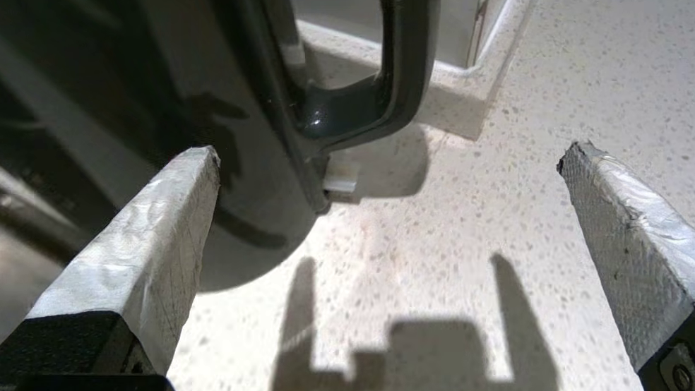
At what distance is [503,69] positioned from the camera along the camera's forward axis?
287 mm

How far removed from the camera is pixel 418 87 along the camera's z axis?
6.80 inches

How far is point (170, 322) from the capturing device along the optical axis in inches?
3.68

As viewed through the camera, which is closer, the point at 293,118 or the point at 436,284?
the point at 293,118

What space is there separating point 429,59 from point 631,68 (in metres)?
0.224

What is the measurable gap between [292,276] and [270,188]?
0.210 ft

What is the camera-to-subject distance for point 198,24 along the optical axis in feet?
0.453

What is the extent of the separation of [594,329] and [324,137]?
6.55 inches

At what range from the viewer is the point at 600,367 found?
0.730ft

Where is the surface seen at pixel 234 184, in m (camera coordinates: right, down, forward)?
(-0.048, -0.005, 0.198)

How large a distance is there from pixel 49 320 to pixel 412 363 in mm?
187

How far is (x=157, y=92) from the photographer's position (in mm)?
148

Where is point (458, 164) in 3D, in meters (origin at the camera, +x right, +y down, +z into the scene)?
(0.068, -0.019, 0.282)

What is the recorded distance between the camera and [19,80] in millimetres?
129

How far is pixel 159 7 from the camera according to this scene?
0.127 meters

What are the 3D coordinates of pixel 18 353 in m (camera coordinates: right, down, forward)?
(-0.049, 0.024, 0.069)

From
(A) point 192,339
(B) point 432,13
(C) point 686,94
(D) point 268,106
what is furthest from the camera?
(C) point 686,94

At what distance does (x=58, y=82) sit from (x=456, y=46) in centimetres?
19.3

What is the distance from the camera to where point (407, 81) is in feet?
0.555

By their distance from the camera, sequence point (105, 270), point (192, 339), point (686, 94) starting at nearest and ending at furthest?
point (105, 270)
point (192, 339)
point (686, 94)

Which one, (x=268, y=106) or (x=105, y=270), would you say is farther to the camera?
(x=268, y=106)

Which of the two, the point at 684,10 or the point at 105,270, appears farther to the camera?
the point at 684,10

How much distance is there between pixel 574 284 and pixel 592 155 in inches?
6.12
